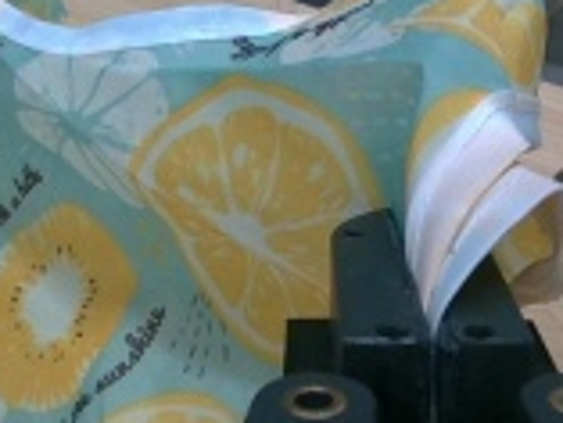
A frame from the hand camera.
<question>What's the depth of the point at x=414, y=281 in this frame?</question>
<answer>4 inches</answer>
<question>Give a pixel on a white-trimmed hem, and its distance along the optical axis in inches.</question>
<answer>x=489, y=216, 4 inches</answer>
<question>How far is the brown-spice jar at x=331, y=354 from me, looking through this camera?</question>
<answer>not visible</answer>
<question>Find the depth of the point at x=493, y=388.</question>
<answer>3 inches</answer>
